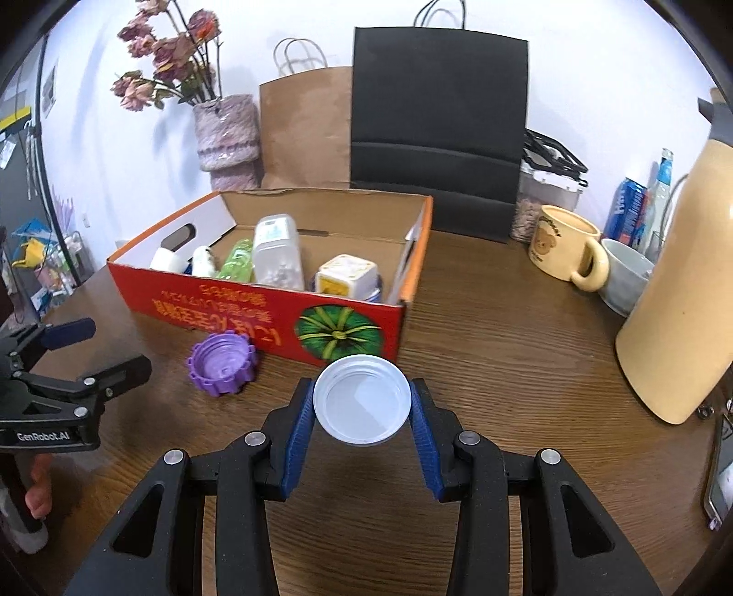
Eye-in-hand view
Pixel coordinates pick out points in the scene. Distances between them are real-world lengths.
Q: The point at (263, 222) from the point at (416, 82), distance? Roughly is fine.
A: approximately 285 mm
Q: How far back from the lens is the point at (581, 419)? Roughly is fine.
A: approximately 157 mm
Q: What's the distance from my viewpoint to the point at (232, 209)? Roughly is fine.
A: approximately 396 mm
Q: Can you tell me whether the point at (233, 188) or the point at (416, 160) is closer to the camera?
A: the point at (416, 160)
Q: Camera-to-point at (416, 82) range? Roughly is fine.
A: approximately 287 mm
Q: how far away is the point at (581, 419) from the point at (179, 194)
Roughly is fine.
A: approximately 955 mm
Q: What is the direct line distance between the point at (416, 160) and the point at (232, 209)? Roughly is fine.
A: approximately 292 mm
Q: What's the camera depth reading for the point at (263, 222)? Roughly is fine.
A: approximately 258 mm
